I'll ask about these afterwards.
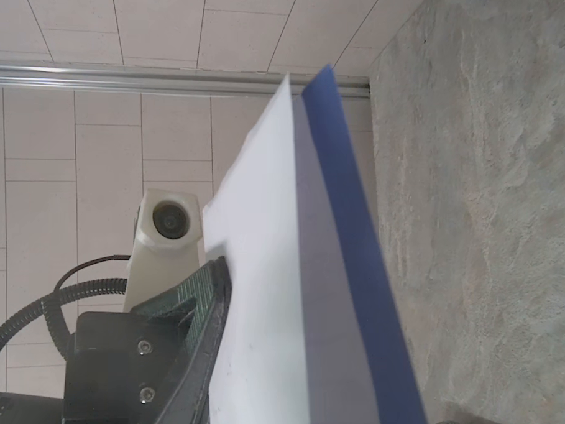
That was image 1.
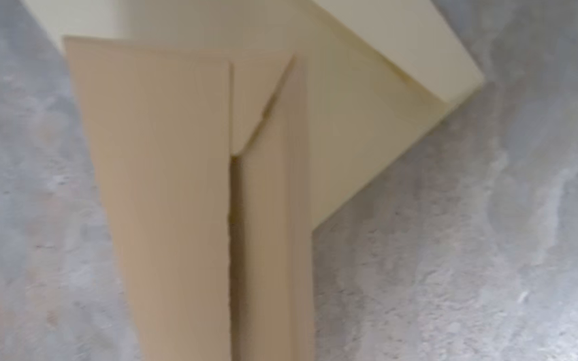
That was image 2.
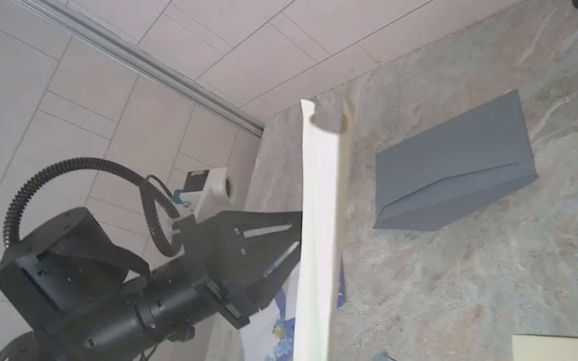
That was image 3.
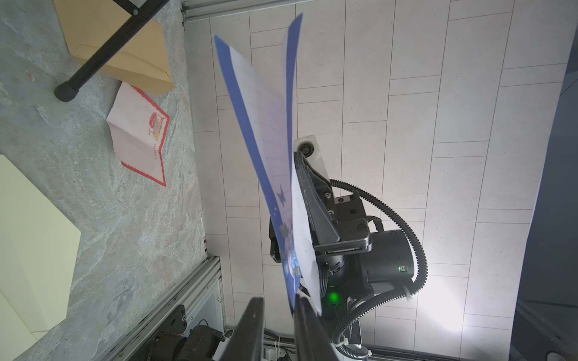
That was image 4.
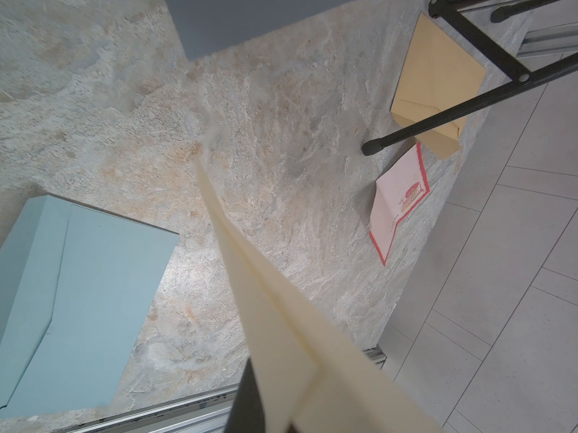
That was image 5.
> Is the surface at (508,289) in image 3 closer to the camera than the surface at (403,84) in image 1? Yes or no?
Yes.
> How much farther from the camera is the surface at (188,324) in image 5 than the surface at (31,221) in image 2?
2.7 inches.
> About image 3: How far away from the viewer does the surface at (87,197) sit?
29.6 inches.
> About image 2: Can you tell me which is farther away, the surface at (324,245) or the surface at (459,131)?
The surface at (324,245).
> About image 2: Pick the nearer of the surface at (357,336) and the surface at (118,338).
The surface at (357,336).
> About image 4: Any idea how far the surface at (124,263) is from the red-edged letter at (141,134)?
9.3 inches.
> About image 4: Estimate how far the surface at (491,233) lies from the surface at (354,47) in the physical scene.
23.8 inches.
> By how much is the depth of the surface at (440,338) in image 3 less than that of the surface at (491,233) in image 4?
5.3 inches.
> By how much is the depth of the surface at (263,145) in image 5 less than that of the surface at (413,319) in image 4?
14.8 inches.
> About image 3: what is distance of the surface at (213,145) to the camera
35.8 inches.
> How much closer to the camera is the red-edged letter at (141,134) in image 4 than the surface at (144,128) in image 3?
16.2 inches.
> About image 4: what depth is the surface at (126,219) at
14.8 inches.
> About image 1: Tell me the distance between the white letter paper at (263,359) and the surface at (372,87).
30.4 inches.
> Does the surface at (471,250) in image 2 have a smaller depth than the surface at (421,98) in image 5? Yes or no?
Yes.
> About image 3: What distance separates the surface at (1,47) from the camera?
27.1 inches.
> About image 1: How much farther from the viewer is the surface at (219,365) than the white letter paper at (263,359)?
1.4 inches.
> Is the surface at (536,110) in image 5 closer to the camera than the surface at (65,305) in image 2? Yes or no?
No.
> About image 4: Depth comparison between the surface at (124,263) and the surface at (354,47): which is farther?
The surface at (354,47).
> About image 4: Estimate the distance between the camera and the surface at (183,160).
21.0 inches.
